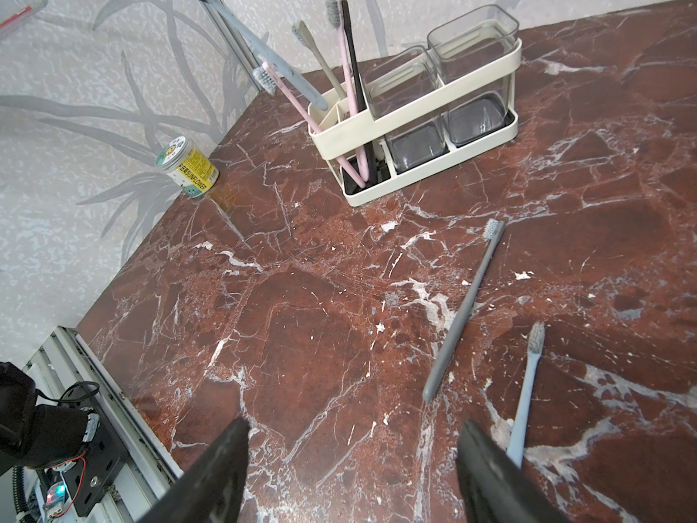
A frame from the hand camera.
which direction should the robot hand go, and how much, to face the holder at [439, 96] straight on
(Unit: metres)
Right by 0.091 m and up by 0.096 m.
How much further along its pointing direction must the tool tip go to reach the level of the holder at [439, 96], in metres?
Around 0.287 m.
